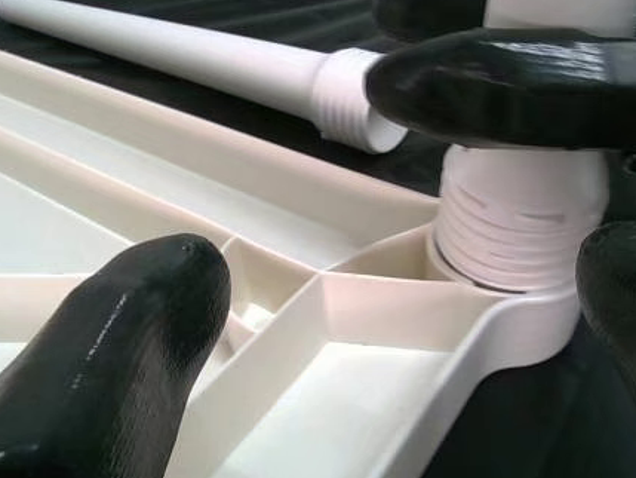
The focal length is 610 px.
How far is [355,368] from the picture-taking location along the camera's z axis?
0.608 feet

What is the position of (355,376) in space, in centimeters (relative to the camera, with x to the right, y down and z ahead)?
(1.1, 4.2, 18.3)

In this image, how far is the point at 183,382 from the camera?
3.29 inches

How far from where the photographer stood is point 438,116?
124 millimetres

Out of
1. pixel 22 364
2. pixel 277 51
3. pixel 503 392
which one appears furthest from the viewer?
pixel 277 51

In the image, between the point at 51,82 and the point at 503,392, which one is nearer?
the point at 503,392

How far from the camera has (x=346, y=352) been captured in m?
0.19

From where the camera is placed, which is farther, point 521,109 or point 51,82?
point 51,82

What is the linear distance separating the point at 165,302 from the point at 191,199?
18.9cm

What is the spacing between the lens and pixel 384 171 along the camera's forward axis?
0.29 meters

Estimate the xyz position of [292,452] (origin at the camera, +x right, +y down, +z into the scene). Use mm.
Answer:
(-7, 58, 167)

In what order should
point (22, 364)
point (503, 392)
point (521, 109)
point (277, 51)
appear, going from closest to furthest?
1. point (22, 364)
2. point (521, 109)
3. point (503, 392)
4. point (277, 51)

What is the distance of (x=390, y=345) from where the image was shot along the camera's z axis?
0.19 meters

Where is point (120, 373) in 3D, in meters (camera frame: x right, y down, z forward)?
(-0.021, 0.014, 0.065)

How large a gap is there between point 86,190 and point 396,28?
0.490 feet

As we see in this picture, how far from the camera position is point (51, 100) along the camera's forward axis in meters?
0.33

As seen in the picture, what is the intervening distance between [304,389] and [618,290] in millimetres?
113

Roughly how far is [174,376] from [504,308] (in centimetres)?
11.8

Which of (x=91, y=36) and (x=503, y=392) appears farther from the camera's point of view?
(x=91, y=36)

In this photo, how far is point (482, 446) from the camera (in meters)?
0.17

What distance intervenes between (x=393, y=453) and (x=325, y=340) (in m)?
0.06

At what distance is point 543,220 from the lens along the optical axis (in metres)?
0.16

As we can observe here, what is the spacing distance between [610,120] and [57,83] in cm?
28.2
